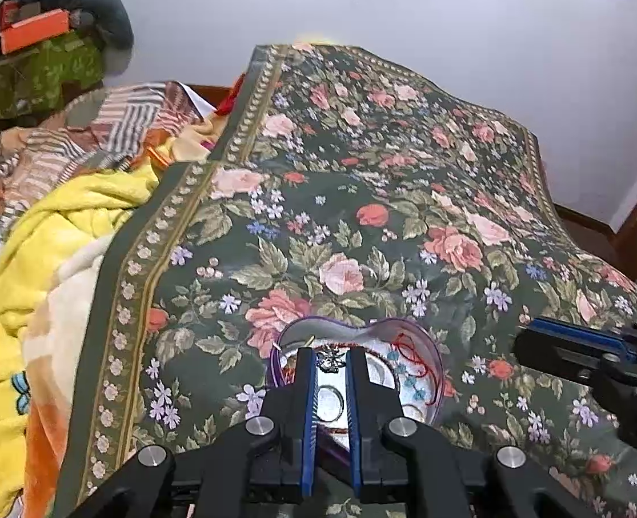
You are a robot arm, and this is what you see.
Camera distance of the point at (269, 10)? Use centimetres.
118.4

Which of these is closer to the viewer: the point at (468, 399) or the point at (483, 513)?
point at (483, 513)

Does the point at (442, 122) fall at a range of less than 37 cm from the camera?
No.

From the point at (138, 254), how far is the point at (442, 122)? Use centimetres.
67.2

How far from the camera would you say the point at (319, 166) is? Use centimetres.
51.3

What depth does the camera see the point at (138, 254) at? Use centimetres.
24.9

